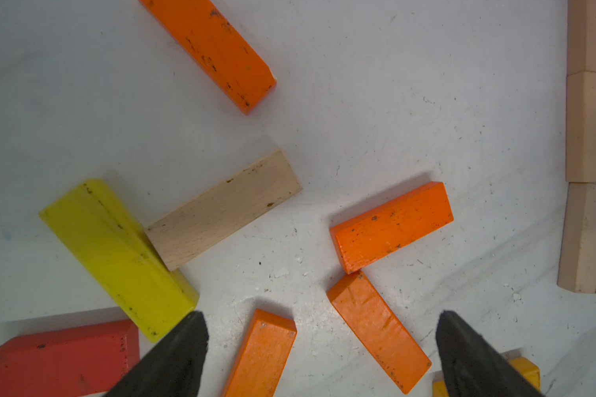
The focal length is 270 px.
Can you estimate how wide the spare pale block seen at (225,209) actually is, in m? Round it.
Approx. 0.03 m

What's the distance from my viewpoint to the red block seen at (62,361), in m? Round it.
Approx. 0.14 m

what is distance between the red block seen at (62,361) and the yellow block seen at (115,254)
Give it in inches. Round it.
Approx. 2 in

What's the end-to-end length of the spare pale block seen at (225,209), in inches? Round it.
Approx. 3 in

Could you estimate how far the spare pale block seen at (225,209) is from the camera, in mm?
Approx. 157 mm

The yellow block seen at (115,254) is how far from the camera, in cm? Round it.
Approx. 14 cm

